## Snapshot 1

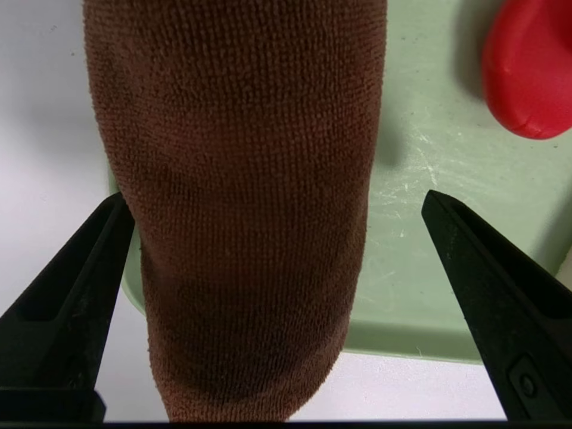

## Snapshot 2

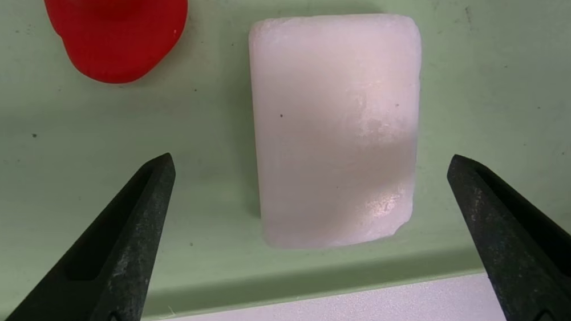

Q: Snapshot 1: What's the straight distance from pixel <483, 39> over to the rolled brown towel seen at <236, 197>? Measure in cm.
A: Approx. 10.1 centimeters
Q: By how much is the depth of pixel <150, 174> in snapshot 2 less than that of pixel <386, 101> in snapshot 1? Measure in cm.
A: 2.7 centimeters
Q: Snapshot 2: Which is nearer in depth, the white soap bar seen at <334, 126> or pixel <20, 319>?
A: Pixel <20, 319>
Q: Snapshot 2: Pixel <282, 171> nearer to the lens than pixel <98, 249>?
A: Nope
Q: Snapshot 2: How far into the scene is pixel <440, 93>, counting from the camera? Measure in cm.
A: Approx. 16.0 centimeters
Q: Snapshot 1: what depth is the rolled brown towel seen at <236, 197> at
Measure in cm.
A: Approx. 8.1 centimeters
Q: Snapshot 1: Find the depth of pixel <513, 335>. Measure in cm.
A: Approx. 8.6 centimeters
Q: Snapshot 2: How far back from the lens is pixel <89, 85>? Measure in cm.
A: Approx. 14.5 centimeters
